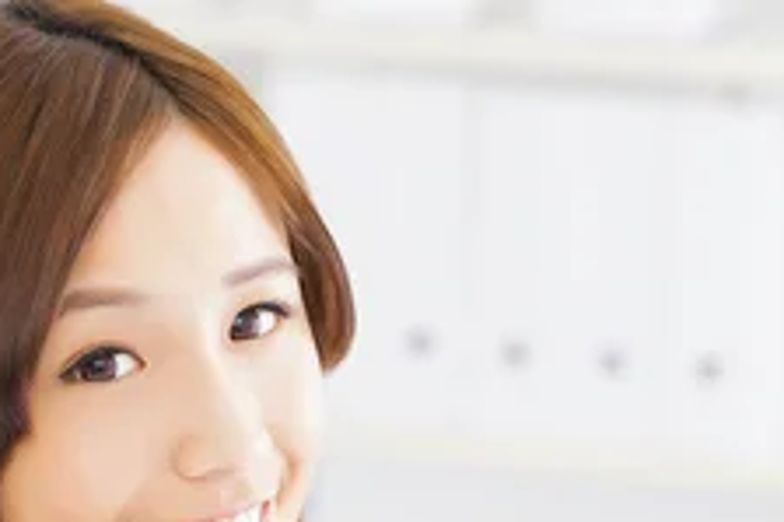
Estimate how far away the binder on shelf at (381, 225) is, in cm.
357.2
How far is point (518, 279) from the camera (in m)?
3.541
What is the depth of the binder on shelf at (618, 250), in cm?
352.0
